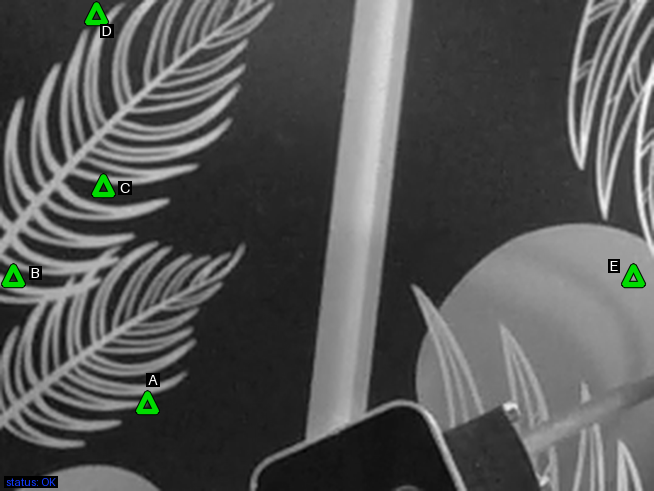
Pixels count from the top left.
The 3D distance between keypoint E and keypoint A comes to 37.2 centimetres.
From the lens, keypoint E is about 69.1 centimetres away.
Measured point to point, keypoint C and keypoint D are 13.1 centimetres apart.
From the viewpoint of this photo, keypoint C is 75.2 centimetres away.
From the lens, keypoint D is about 77.1 centimetres away.
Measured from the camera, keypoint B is 75.2 centimetres away.
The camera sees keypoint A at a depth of 72.5 centimetres.
